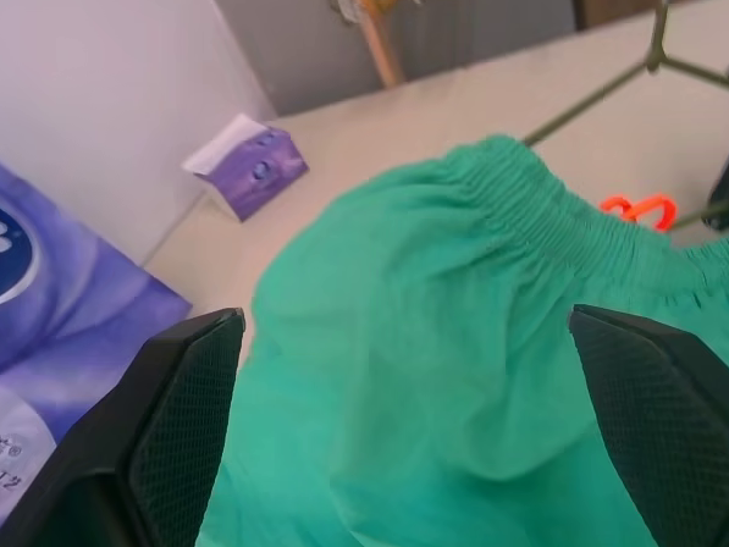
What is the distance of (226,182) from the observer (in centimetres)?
55.7

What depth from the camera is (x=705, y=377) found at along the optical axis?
67 mm

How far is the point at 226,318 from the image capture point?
0.314 feet

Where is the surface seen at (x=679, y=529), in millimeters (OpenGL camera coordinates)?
(46, -37, -68)

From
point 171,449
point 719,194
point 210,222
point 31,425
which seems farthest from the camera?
point 210,222

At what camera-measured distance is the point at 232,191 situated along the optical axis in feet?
1.844

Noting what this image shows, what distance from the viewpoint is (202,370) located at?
80mm

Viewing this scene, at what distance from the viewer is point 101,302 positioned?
0.408 m

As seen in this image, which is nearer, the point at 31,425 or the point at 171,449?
the point at 171,449

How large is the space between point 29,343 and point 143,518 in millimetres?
381

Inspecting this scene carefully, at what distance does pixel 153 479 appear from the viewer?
63 mm

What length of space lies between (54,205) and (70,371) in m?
0.141

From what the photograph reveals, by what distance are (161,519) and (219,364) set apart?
0.030 meters

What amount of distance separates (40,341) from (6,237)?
85mm

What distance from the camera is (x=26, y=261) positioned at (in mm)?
378

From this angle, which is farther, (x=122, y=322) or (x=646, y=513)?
(x=122, y=322)

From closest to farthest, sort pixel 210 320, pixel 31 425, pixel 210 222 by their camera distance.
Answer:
pixel 210 320 < pixel 31 425 < pixel 210 222

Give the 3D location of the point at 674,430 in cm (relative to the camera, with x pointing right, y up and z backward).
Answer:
(4.6, -2.3, -6.9)

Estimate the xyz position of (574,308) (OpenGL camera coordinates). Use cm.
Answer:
(4.6, -0.8, -10.4)

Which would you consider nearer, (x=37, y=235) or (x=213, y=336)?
(x=213, y=336)

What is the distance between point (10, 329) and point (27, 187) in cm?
11.8

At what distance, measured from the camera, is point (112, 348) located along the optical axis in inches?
15.91

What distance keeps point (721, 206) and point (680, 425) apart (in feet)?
0.667
